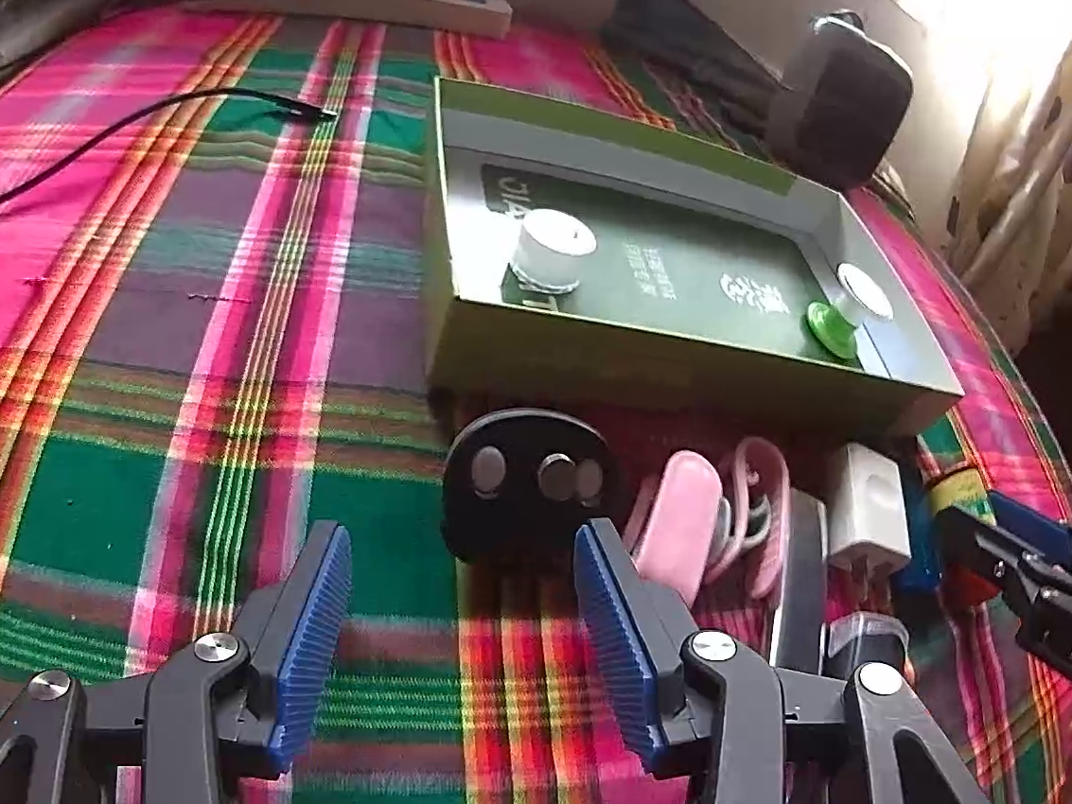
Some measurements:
Set the gripper width for the white bottle cap at pixel (552, 251): how wide is it, in inches?
=> 0.9
Give me the range from the camera to the white bottle cap at pixel (552, 251). [inches]
=> 7.5
